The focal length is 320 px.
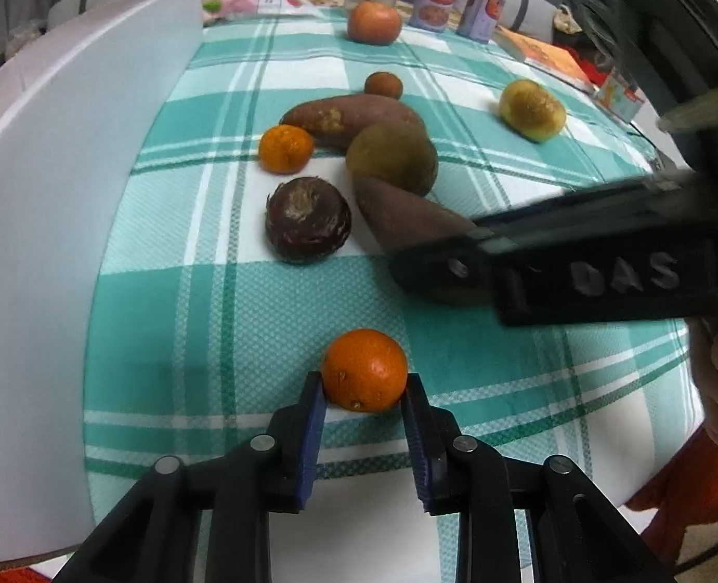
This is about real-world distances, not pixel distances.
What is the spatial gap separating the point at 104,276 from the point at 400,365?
155mm

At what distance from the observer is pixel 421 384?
4.40 inches

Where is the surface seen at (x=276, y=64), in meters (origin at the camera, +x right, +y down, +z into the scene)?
(-0.082, -0.227, 0.253)

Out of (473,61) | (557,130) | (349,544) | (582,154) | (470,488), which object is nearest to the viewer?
(470,488)

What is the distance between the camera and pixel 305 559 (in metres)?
0.09

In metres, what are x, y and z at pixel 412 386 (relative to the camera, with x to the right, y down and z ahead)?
(0.019, 0.034, 0.111)

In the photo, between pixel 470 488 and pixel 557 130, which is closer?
pixel 470 488

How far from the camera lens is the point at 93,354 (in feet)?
0.37

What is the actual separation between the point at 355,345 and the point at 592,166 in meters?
0.34

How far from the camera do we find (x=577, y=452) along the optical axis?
12.4 centimetres

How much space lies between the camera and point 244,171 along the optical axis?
0.575 ft

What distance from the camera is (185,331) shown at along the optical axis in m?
0.13

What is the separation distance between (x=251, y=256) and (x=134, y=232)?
75 mm

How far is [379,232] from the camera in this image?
13.5 cm

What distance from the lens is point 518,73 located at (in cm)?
37.5

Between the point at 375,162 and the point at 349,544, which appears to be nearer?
the point at 349,544

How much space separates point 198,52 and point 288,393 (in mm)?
390

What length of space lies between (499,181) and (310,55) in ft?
0.78

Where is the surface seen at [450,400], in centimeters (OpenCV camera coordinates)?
(4.0, 4.7, 13.0)

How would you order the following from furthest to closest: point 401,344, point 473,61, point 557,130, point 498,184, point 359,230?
point 473,61 → point 557,130 → point 498,184 → point 359,230 → point 401,344

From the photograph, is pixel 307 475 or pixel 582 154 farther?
pixel 582 154

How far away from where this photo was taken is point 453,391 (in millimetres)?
132

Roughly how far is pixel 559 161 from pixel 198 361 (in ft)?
1.09
